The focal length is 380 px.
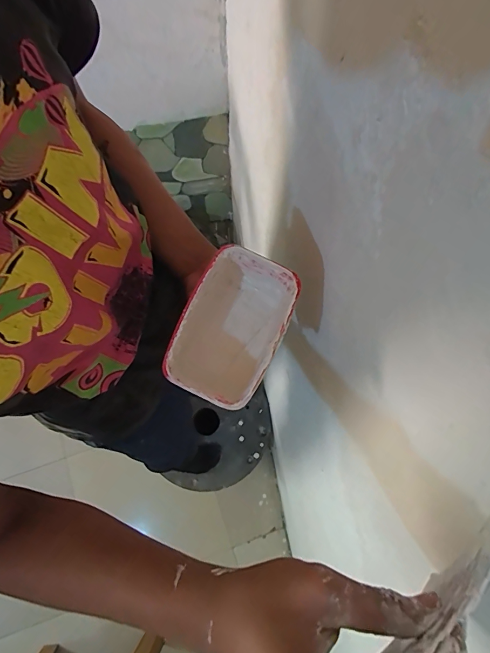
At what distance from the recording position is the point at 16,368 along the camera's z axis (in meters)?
0.291

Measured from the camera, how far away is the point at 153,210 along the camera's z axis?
473mm

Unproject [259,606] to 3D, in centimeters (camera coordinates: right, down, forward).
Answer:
(0.8, 15.4, 20.9)

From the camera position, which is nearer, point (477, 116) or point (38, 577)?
point (477, 116)

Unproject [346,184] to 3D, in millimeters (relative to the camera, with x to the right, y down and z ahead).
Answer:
(89, -123, 329)

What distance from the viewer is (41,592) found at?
0.315 metres

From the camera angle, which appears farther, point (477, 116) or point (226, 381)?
point (226, 381)

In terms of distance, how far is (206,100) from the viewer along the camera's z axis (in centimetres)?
102.1

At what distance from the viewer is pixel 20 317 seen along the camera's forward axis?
0.867 feet

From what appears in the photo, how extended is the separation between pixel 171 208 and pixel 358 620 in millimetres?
444

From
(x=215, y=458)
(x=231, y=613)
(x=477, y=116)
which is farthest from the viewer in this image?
(x=215, y=458)

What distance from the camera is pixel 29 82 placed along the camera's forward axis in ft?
0.762

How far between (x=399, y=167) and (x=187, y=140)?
1057 millimetres

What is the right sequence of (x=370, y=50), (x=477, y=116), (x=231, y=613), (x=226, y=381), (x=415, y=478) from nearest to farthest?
(x=477, y=116), (x=231, y=613), (x=370, y=50), (x=415, y=478), (x=226, y=381)

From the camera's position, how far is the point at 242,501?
1.731 meters

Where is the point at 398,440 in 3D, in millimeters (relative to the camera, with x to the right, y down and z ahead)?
(129, 96, 317)

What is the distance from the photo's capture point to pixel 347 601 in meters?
0.201

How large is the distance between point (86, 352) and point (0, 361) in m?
0.122

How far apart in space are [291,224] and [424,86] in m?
0.377

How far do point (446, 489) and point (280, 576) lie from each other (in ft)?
0.404

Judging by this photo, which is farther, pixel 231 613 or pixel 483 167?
pixel 231 613

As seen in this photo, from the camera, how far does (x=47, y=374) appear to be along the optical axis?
35.3 cm

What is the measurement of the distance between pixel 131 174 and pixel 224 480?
123.3cm
